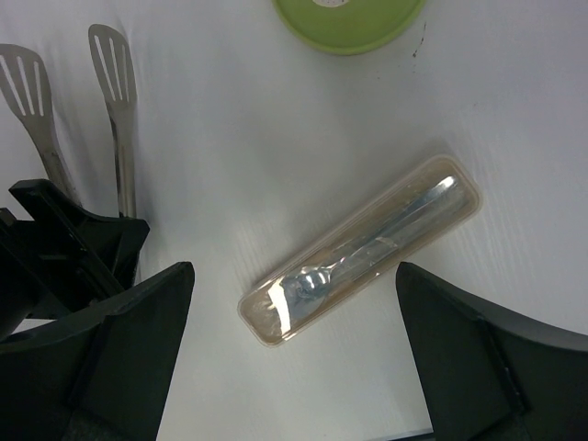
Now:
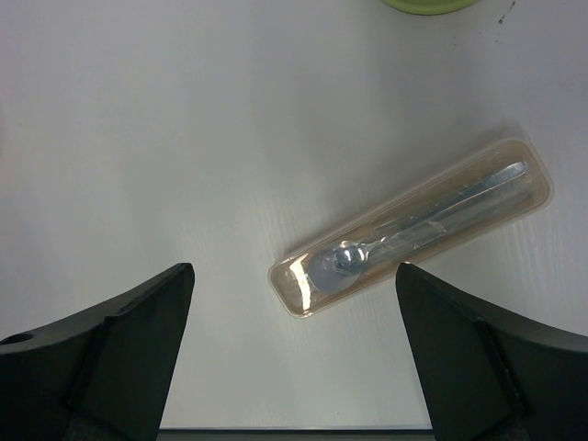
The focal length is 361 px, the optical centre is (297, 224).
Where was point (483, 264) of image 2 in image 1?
[435, 271]
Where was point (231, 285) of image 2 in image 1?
[204, 323]
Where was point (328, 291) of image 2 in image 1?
[297, 316]
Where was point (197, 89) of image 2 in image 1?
[148, 140]
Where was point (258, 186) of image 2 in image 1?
[218, 225]
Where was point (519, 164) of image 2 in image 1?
[450, 178]
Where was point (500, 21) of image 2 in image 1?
[414, 55]
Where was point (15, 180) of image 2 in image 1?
out of view
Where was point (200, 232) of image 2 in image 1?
hidden
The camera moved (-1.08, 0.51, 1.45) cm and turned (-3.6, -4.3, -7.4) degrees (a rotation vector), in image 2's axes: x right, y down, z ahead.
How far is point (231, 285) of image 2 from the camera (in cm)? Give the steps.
In image 1: (204, 323)
Lens distortion: small
Without the rotation = (204, 323) rotated by (3.6, 4.3, 7.4) degrees = (223, 287)
Disparity in x = 223 - 231 = -8 px, too small to triangulate
Depth by eye ≈ 32.5 cm
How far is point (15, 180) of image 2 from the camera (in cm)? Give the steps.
In image 1: out of view, so can't triangulate
Depth by eye ≈ 37.4 cm
